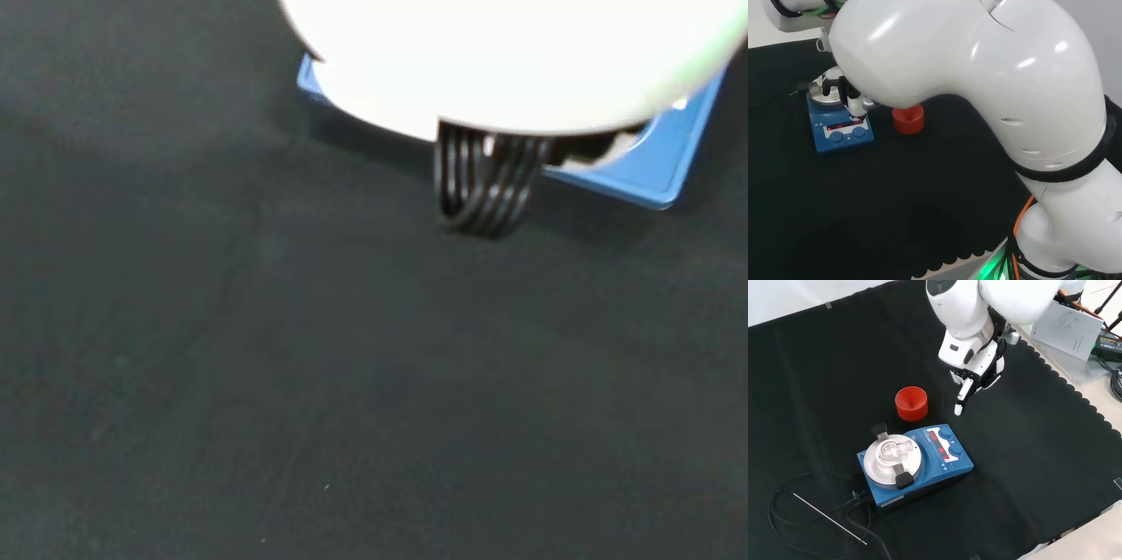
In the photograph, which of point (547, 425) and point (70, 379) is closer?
point (547, 425)

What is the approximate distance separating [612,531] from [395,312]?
109mm

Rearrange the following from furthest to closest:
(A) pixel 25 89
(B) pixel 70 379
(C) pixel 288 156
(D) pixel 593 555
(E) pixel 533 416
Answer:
(A) pixel 25 89 → (C) pixel 288 156 → (B) pixel 70 379 → (E) pixel 533 416 → (D) pixel 593 555

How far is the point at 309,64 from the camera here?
0.315m

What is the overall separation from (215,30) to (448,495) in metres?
0.240

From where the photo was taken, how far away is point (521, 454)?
270 mm

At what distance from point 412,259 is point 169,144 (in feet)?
0.404

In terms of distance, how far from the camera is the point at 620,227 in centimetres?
30.2

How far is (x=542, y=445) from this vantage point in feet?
0.888

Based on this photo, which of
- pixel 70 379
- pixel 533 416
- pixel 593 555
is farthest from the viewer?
pixel 70 379

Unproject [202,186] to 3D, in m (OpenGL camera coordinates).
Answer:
(-0.074, 0.040, -0.328)

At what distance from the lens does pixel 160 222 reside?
323mm

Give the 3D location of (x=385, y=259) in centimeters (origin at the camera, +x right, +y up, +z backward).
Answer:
(0.4, 0.9, -30.6)

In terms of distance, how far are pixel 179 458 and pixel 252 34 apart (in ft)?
0.653

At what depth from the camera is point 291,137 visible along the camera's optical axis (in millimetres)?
335

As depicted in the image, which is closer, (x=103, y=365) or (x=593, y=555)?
(x=593, y=555)

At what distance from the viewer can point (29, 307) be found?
0.312 m

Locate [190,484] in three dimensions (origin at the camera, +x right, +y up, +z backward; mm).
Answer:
(-66, -75, -276)

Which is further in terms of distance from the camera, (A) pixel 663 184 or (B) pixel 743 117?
(B) pixel 743 117

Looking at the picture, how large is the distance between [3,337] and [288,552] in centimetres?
14.5

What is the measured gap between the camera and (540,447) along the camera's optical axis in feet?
0.887

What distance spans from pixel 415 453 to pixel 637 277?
0.359 ft

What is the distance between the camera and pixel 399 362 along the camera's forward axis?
0.944ft
